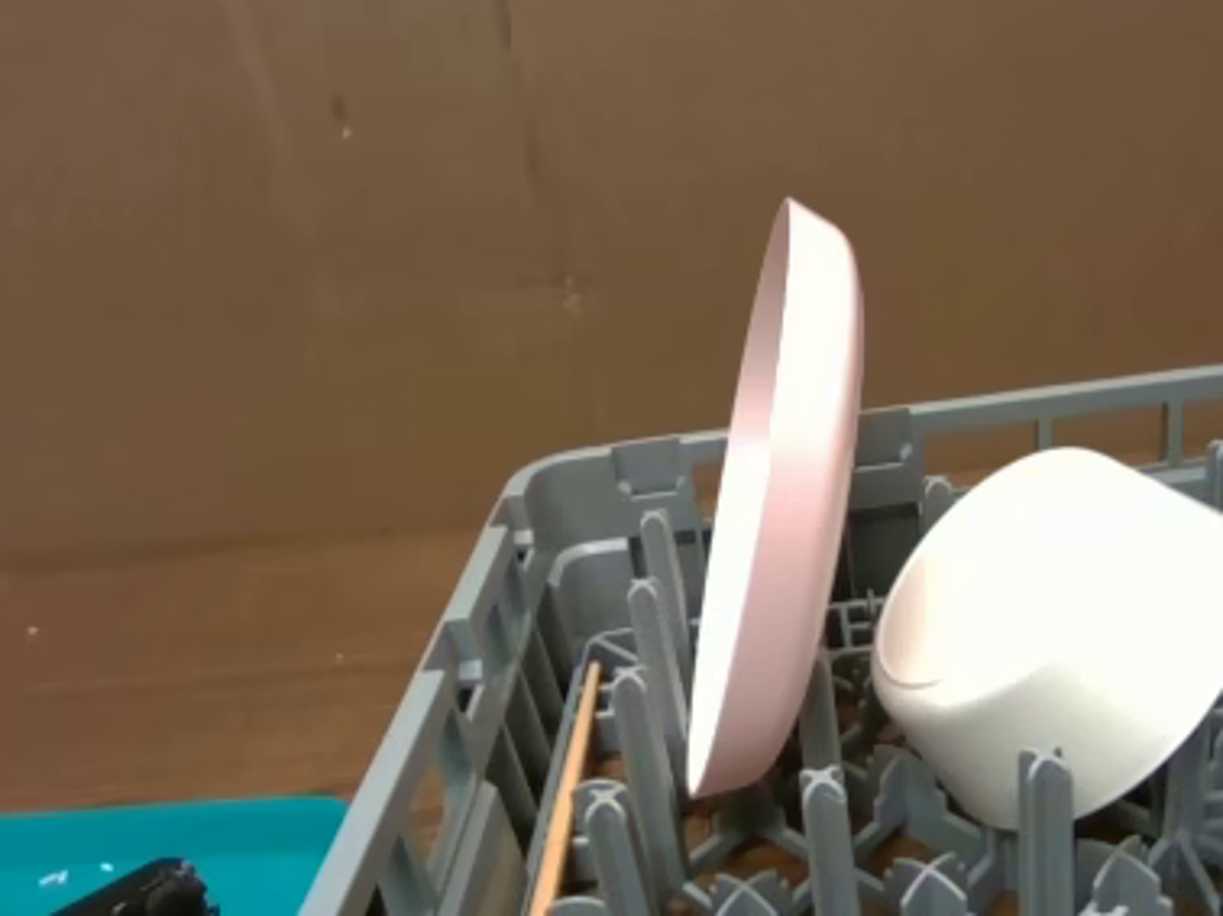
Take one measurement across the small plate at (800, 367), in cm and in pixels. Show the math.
True size ~ 15.0 cm
Opposite edges: (740, 785), (824, 221)
Size in pixels = sqrt((824 - 740)**2 + (785 - 221)**2) = 570 px
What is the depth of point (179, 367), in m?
0.635
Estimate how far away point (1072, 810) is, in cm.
25.5
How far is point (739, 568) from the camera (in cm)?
39.6
